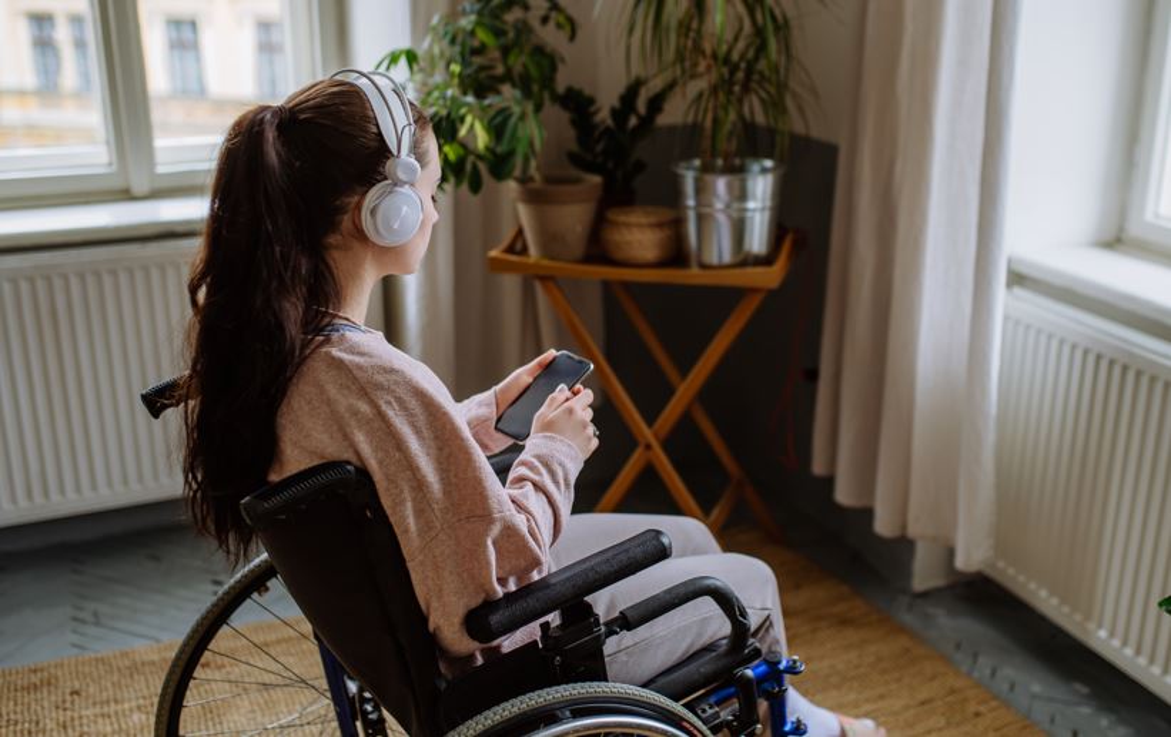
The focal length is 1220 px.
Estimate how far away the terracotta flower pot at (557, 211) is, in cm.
244.7
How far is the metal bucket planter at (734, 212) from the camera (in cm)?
234.8
